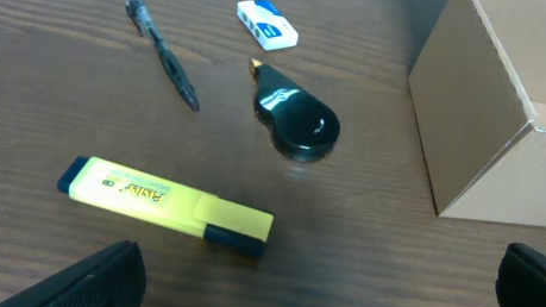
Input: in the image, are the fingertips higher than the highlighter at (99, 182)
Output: No.
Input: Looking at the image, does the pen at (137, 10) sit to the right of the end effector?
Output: No.
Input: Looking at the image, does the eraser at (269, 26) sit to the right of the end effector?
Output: No.
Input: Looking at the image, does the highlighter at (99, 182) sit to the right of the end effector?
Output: No.
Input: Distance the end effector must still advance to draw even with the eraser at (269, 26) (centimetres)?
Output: It's 25.1 centimetres.
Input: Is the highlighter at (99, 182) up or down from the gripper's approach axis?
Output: It's down in the gripper's frame.
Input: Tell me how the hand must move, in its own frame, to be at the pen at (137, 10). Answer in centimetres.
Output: Go 14.5 centimetres to the left, 2.2 centimetres up and 24.6 centimetres forward.
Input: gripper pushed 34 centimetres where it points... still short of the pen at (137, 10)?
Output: No.
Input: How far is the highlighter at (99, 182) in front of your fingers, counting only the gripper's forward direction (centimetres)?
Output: That'd be 10.1 centimetres.
